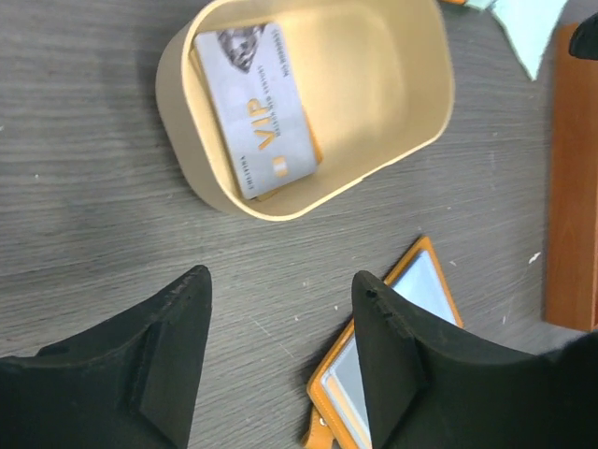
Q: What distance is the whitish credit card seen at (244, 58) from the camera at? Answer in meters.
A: 0.210 meters
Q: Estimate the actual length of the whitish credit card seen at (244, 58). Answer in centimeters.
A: 8.4 centimeters
